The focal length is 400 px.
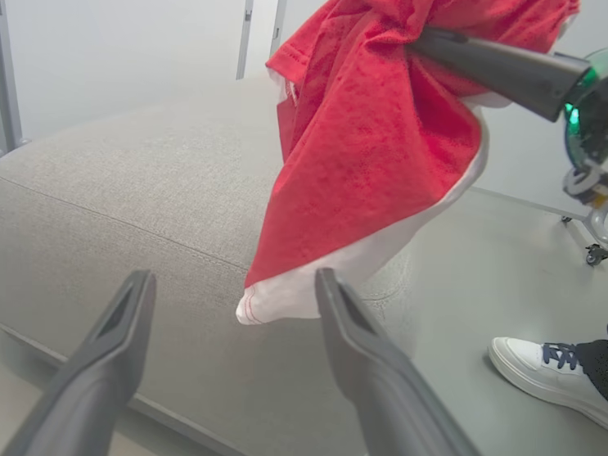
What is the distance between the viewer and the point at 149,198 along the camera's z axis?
39.7 centimetres

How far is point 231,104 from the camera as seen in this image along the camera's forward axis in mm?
685

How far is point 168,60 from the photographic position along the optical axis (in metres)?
1.13

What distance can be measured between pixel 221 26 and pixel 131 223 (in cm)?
121.9

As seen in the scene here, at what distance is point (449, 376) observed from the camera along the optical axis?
2.480 feet

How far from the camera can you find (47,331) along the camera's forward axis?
447 millimetres

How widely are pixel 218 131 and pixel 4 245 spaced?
0.31 meters

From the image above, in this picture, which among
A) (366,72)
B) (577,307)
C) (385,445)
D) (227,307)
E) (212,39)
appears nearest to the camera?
(385,445)

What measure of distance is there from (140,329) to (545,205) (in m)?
1.47

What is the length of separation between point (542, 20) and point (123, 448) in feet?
1.96

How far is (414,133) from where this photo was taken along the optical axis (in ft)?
0.65

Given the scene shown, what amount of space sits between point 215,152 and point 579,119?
0.39 m

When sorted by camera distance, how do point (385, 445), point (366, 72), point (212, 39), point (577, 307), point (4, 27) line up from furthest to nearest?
point (212, 39), point (577, 307), point (4, 27), point (366, 72), point (385, 445)

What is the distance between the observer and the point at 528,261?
3.917ft

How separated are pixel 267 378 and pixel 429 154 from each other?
0.25 m

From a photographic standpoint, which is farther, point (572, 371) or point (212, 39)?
point (212, 39)

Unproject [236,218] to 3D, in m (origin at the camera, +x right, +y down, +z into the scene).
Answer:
(-0.066, -0.009, 0.390)

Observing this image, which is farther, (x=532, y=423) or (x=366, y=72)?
(x=532, y=423)

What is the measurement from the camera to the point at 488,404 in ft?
2.35

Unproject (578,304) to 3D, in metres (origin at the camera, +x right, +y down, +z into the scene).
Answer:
(0.656, 0.186, 1.060)

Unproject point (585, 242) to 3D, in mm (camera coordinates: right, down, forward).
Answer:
(829, 44, 1305)

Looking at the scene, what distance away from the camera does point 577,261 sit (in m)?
1.26

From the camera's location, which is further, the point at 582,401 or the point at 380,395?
the point at 582,401
